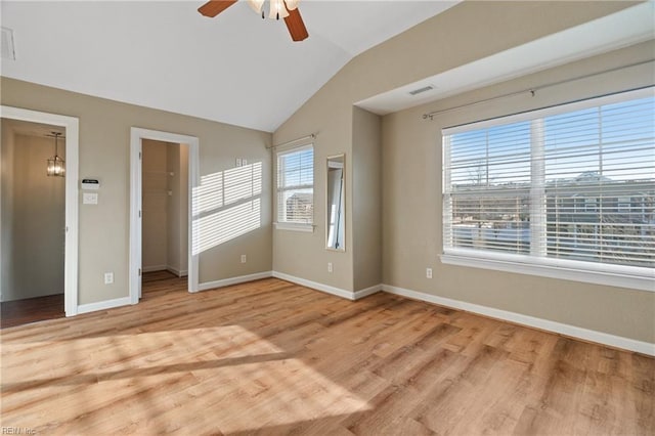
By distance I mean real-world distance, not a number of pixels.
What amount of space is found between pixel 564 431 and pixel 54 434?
110 inches

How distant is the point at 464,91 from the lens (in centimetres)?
345

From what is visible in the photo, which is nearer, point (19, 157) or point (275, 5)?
point (275, 5)

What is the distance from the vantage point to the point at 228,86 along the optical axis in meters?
3.96

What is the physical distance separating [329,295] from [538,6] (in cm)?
376

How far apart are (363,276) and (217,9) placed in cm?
331

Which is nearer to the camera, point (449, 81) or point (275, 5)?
point (275, 5)

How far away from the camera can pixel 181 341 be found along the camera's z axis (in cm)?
272

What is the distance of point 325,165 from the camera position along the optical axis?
430 centimetres

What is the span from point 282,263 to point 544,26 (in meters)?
4.40

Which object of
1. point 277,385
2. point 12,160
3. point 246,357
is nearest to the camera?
point 277,385

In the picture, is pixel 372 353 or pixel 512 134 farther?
pixel 512 134

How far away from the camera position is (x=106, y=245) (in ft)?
11.9

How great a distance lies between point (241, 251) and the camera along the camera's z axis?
4.88m

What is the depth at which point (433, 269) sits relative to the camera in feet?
12.4

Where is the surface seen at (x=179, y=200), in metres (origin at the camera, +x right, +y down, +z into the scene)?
(-2.82, -0.34, 5.58)

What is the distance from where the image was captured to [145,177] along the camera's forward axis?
586cm

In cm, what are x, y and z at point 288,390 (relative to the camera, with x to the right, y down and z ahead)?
(-27, 117, 199)

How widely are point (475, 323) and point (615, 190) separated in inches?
69.2

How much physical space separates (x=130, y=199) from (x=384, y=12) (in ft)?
12.3

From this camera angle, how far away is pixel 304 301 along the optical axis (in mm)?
3883

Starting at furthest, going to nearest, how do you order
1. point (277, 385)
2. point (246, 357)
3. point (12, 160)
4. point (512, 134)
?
point (12, 160) > point (512, 134) > point (246, 357) > point (277, 385)

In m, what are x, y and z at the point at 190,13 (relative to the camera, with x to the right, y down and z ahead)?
(-1.36, -2.03, 2.91)
